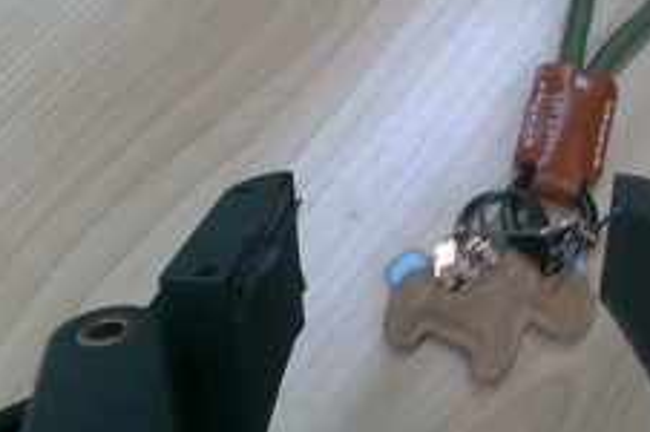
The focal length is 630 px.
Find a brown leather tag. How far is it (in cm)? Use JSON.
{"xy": [573, 99], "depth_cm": 18.2}
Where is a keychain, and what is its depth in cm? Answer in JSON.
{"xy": [496, 283], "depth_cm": 17.7}
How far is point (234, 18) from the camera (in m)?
0.203
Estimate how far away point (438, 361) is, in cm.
17.3
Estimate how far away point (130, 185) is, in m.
0.188
